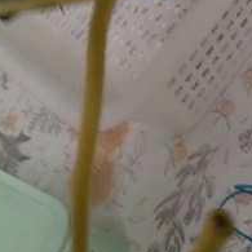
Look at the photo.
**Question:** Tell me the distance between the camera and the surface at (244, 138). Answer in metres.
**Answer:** 0.341

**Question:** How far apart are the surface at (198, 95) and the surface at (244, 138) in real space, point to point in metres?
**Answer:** 0.045

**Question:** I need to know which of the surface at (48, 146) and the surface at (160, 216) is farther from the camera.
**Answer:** surface at (48, 146)

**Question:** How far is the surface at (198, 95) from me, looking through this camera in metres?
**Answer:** 0.334

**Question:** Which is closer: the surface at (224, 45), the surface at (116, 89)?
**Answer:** surface at (224, 45)

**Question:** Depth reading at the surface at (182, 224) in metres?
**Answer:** 0.342

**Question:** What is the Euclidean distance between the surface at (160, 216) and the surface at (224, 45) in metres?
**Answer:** 0.126

